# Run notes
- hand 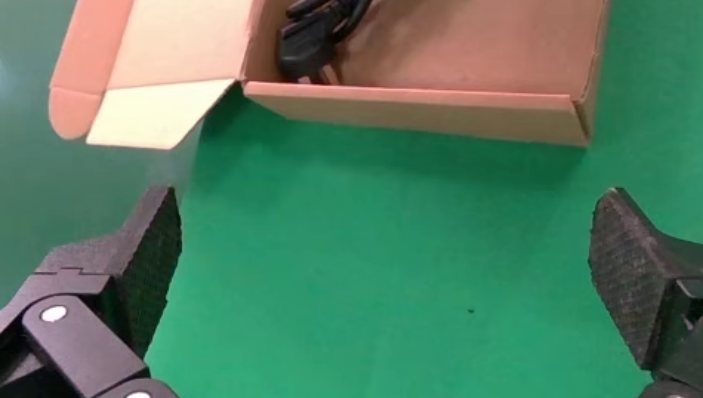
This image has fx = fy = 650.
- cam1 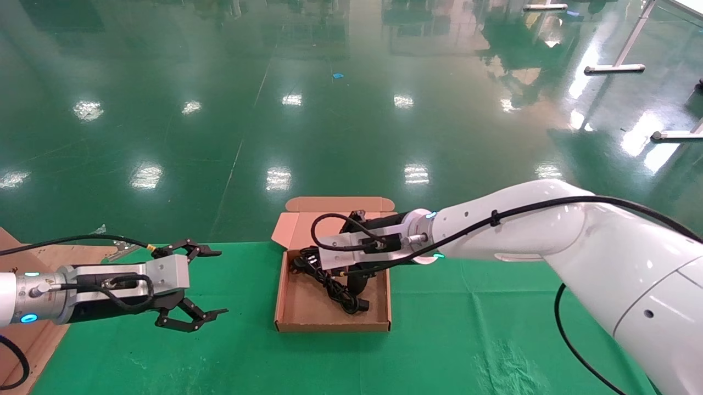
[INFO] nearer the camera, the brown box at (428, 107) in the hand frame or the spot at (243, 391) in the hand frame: The brown box at (428, 107) in the hand frame.
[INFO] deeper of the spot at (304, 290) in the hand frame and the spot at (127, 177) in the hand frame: The spot at (127, 177) in the hand frame.
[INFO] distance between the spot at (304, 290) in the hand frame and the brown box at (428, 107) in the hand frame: 5 inches.
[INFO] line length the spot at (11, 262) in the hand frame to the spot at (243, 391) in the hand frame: 9 inches.
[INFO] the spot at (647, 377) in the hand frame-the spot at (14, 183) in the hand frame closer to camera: The spot at (647, 377) in the hand frame.
